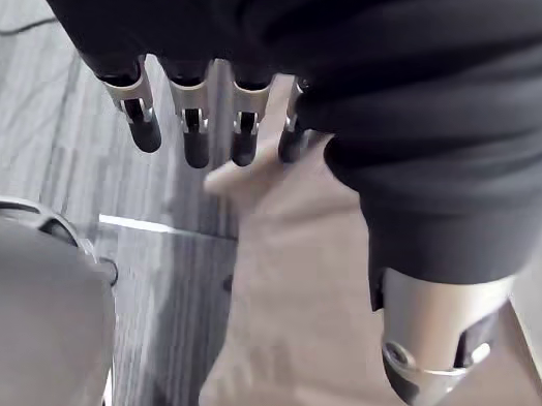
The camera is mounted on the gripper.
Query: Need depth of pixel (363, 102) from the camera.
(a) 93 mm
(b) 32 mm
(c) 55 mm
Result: (c)
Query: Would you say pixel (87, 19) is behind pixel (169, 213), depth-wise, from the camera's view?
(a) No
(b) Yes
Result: (a)
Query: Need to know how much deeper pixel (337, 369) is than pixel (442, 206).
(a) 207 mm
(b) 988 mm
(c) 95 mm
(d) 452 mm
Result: (a)
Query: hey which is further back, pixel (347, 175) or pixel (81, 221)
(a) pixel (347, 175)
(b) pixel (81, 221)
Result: (b)
